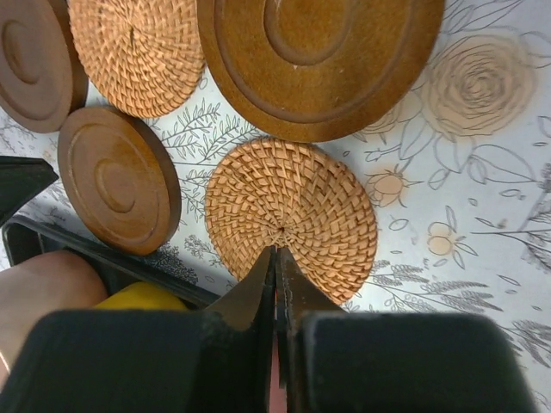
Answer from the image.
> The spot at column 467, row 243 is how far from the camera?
0.156 metres
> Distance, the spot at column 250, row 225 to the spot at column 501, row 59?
0.142 metres
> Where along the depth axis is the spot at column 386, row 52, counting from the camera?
0.134 metres
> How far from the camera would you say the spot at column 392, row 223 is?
0.168 metres
